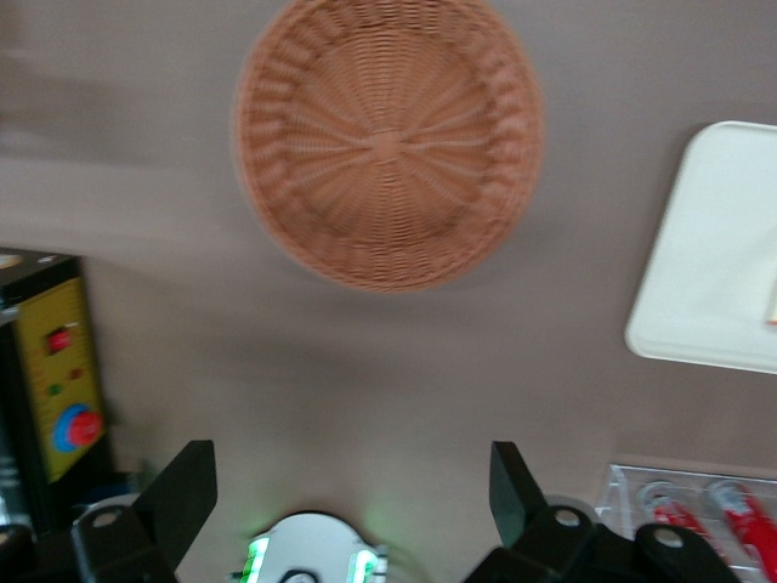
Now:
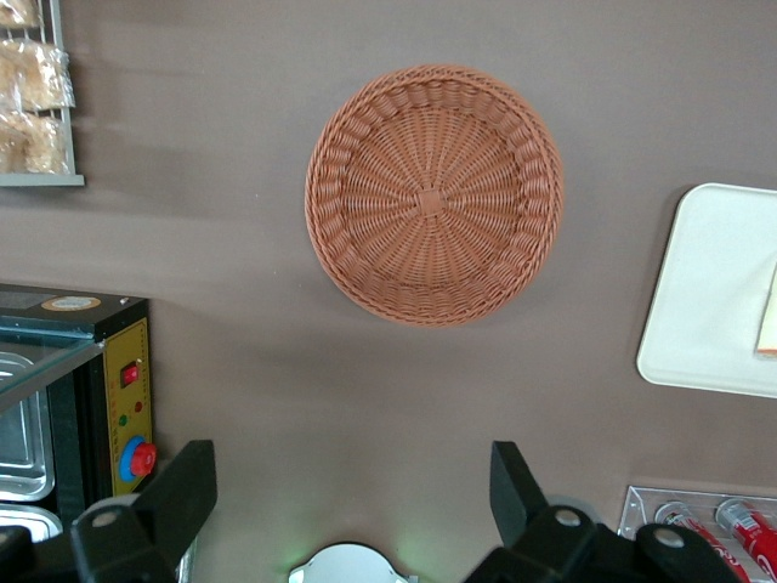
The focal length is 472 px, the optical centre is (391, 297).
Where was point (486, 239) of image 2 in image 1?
[453, 190]
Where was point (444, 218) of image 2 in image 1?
[404, 164]
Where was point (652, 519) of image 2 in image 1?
[636, 500]
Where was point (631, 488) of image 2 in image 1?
[615, 467]
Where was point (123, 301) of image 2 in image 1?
[46, 260]
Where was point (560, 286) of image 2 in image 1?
[541, 244]
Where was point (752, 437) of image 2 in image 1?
[753, 416]
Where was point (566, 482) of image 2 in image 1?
[543, 458]
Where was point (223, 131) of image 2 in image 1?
[143, 59]
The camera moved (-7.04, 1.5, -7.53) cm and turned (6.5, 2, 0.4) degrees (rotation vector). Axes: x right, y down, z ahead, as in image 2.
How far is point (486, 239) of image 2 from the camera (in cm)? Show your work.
Match in image 1: (453, 190)
Lens distortion: small
Without the rotation = (453, 190) rotated by (-6.5, -2, -0.4) degrees = (435, 245)
Disparity in x = 435 - 486 = -51 px
Pixels from centre = 435 - 391 = 44 px
Depth = (focal length * move right - pixels from centre * move ahead) / disparity = (472 * (-7.04) - 44 * (-7.53)) / (-51) = (-3322.88 - (-331.32)) / (-51) = -2991.56 / (-51) = 58.7 cm
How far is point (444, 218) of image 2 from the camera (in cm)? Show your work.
Match in image 1: (404, 164)
Lens distortion: small
Without the rotation = (404, 164) rotated by (-6.5, -2, -0.4) degrees = (387, 220)
Disparity in x = 387 - 444 = -57 px
Pixels from centre = 387 - 391 = -4 px
Depth = (focal length * move right - pixels from centre * move ahead) / disparity = (472 * (-7.04) - (-4) * (-7.53)) / (-57) = (-3322.88 - 30.12) / (-57) = -3353 / (-57) = 58.8 cm
